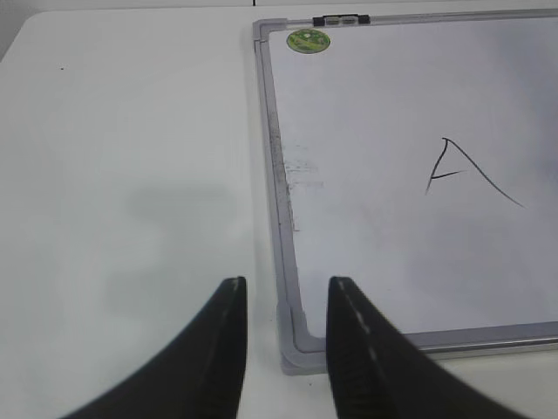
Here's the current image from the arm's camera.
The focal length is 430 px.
Depth to the white table at column 132, row 175, please.
[a] 59.5 cm [b] 19.8 cm [c] 28.6 cm [d] 41.2 cm
d
Seen from the camera, which is farther off, the point at column 167, row 278 or the point at column 432, row 35?
[a] the point at column 167, row 278 [b] the point at column 432, row 35
b
Looking at this photo, what's the depth of the point at column 390, row 303?
[a] 5.6 cm [b] 32.7 cm [c] 18.1 cm [d] 10.0 cm
b
What distance is the point at column 172, row 298 from the camera at?
[a] 19.0 cm [b] 33.5 cm
b
